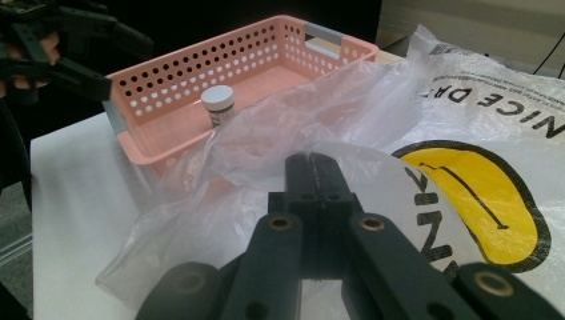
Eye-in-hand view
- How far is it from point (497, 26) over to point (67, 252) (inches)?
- 64.8 inches
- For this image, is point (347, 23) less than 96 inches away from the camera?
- yes
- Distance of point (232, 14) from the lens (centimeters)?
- 93.2 centimeters
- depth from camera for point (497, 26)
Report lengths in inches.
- 49.2 inches
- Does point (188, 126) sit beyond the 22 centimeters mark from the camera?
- yes
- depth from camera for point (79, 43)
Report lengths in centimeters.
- 28.3 centimeters
